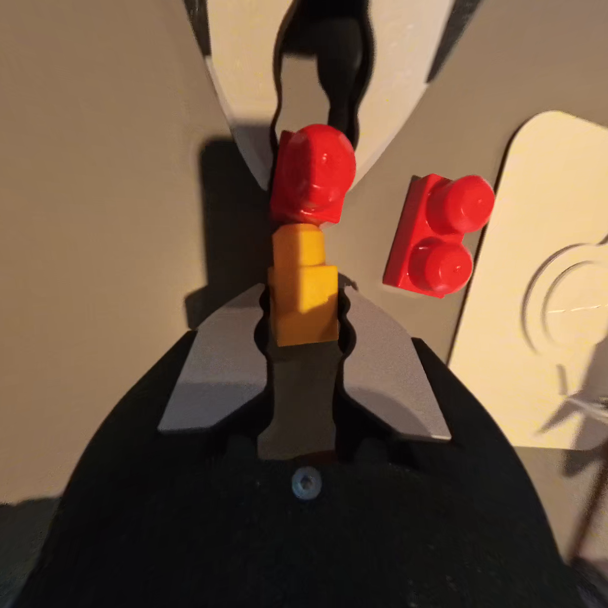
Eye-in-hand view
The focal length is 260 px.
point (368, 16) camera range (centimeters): 8.1
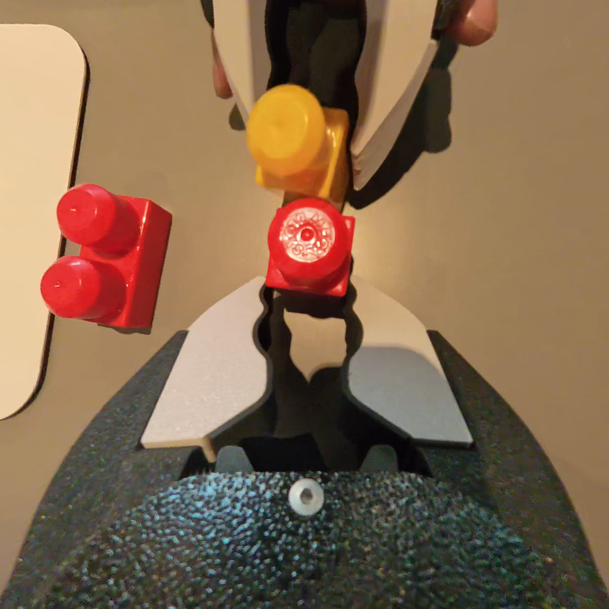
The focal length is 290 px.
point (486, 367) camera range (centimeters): 13.6
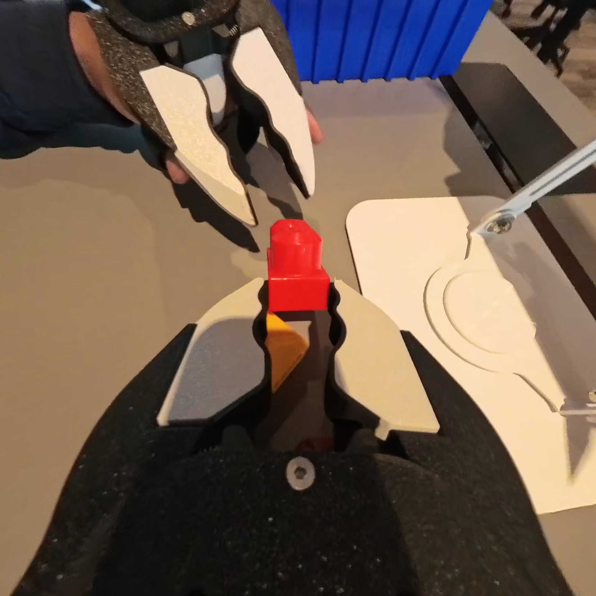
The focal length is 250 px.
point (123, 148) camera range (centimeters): 23.7
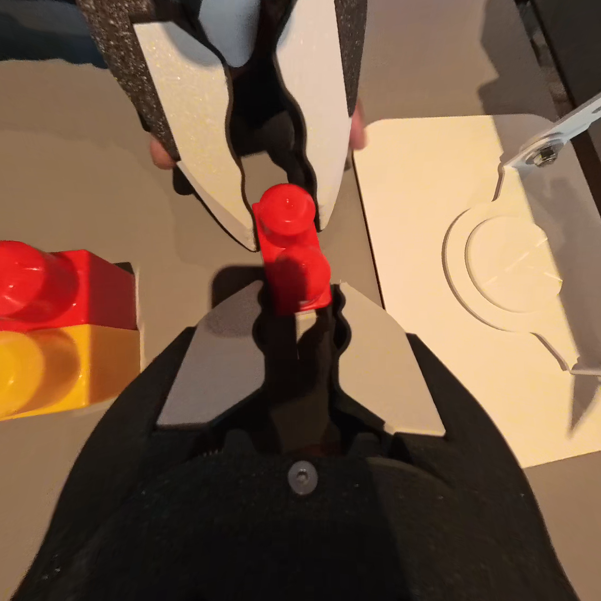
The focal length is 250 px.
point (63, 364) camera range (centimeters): 8.8
